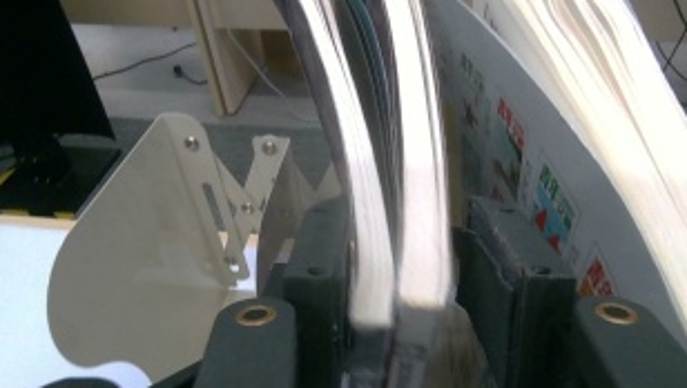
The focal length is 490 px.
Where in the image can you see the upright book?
(384,159)

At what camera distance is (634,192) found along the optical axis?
91mm

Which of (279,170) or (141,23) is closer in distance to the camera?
(279,170)

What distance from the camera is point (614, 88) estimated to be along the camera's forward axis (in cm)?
12.2

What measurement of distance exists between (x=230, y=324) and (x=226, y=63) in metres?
1.724

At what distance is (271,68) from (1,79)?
89.5 cm

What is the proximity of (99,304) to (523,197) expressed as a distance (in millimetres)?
209

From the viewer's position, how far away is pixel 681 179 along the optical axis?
94 mm

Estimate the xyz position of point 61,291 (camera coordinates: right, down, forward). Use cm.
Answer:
(-12.3, 4.3, 21.6)

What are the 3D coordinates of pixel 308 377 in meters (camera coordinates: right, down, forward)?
(-0.005, 0.029, 0.075)

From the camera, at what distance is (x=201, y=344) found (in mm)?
360

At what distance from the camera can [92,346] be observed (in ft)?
0.784

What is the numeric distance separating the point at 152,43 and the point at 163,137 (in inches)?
84.24

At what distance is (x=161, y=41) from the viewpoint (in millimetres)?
2213

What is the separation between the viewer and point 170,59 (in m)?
2.090

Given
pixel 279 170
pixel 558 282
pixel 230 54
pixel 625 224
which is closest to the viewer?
pixel 558 282

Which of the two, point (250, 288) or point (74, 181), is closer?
point (250, 288)

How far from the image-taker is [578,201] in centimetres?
11.0
